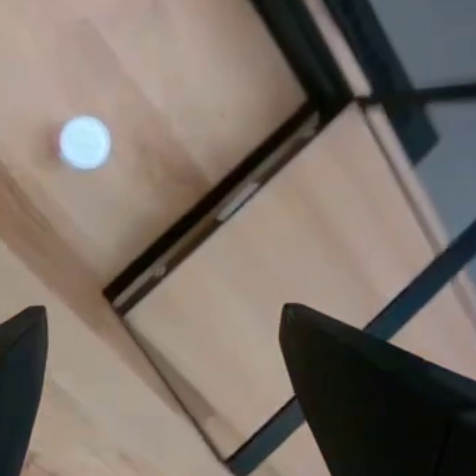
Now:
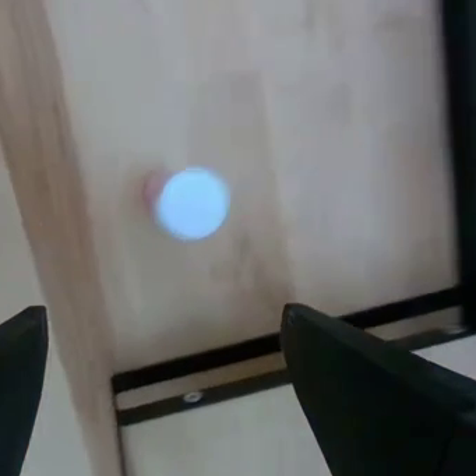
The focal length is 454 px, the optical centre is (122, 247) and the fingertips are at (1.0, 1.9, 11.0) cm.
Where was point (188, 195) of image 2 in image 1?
[79, 136]
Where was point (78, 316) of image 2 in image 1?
[57, 263]
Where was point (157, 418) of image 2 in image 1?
[143, 297]
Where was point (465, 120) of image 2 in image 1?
out of view
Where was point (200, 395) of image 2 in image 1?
[164, 268]
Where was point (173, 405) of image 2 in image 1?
[150, 284]
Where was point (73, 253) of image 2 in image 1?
[27, 220]
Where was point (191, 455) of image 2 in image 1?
[180, 310]
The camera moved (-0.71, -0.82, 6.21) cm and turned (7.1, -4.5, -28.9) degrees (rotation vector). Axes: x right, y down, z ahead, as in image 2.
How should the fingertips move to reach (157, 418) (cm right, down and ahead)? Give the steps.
In image 1: (143, 297)
Lens distortion: small
With the camera's turn undone = (143, 297) rotated by (-7.1, 4.5, 28.9) degrees = (137, 366)
Disparity in y = 366 − 418 = -52 px
Pixels from centre = 366 − 247 = 119 px
Depth = (focal length × move down − pixels from centre × move ahead) ÷ disparity = (454 × (-0.82) − 119 × 6.21) ÷ (-52) = (-372.28 − 738.99) ÷ (-52) = -1111.27 ÷ (-52) = 21.4 cm
Right of the camera = (x − centre x) × depth ÷ focal length = (157 − 122) × 21.4 ÷ 454 = 1.6 cm
Down from the camera = (y − centre y) × depth ÷ focal length = (418 − 247) × 21.4 ÷ 454 = 8.1 cm
Offset = (right, down, depth) − fingertips = (1.6, 8.1, 21.4) − (1.0, 1.9, 11.0) = (0.6, 6.2, 10.4) cm
Between the fingers? no
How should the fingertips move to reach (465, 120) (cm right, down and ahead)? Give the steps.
In image 1: out of view, so can't triangulate
Depth ≈ 22.5 cm
Right of the camera ≈ 17.3 cm
Down from the camera ≈ -6.4 cm
Offset = (right, down, depth) − fingertips = (17.3, -6.4, 22.5) − (1.0, 1.9, 11.0) = (16.3, -8.3, 11.5) cm
Between the fingers? no
